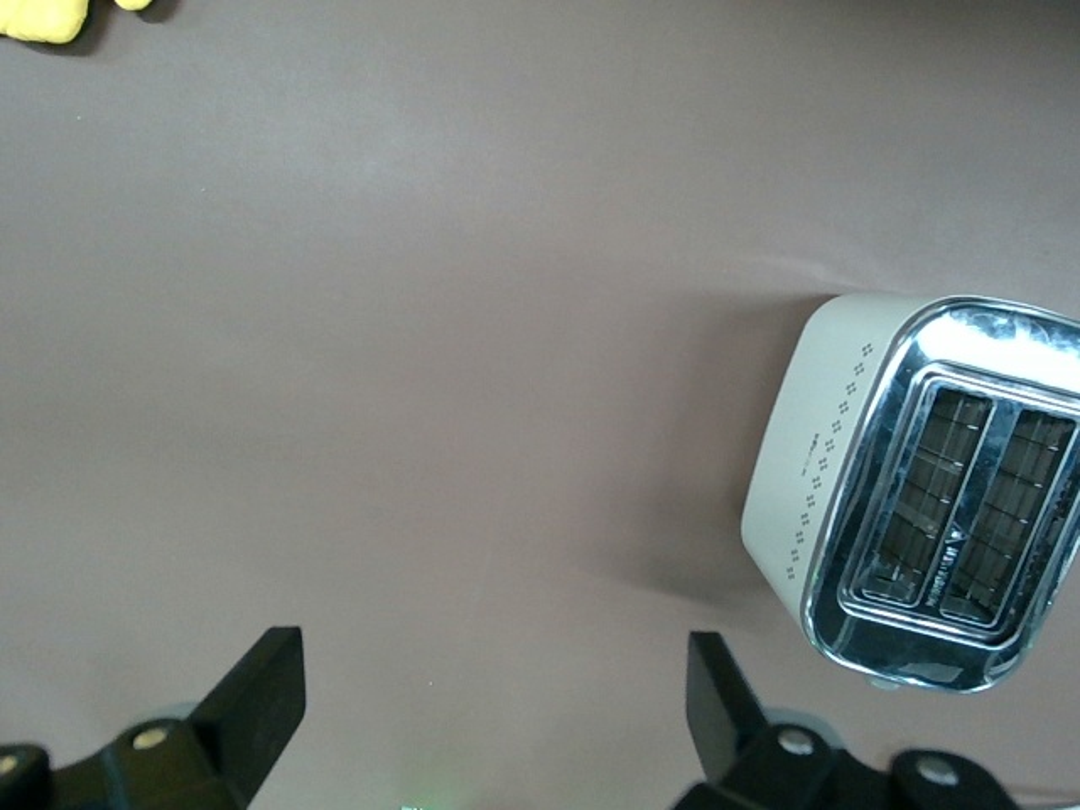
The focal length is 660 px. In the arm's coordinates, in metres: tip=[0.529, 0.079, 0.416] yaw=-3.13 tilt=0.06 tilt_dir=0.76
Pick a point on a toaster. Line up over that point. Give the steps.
Toaster: pixel (908, 518)
Spot straight below the gripper: (548, 401)
Error right in the picture ≈ 0.242 m
Error up in the picture ≈ -0.058 m
Picture right, in the arm's axes = (cos(yaw), sin(yaw)) = (cos(-3.13), sin(-3.13)) = (-1.000, -0.012)
Picture up, in the arm's axes = (-sin(yaw), cos(yaw)) = (0.012, -1.000)
Move = error right * picture right + error up * picture up = 0.242 * (-1.000, -0.012) + (-0.058) * (0.012, -1.000) = (-0.243, 0.055) m
Goal = tip + move = (0.529, 0.079) + (-0.243, 0.055) = (0.286, 0.134) m
Length of the move = sqrt((-0.243)^2 + 0.055^2) = 0.249 m
Already lined up (within 0.02 m)? 0.249 >= 0.02, so no
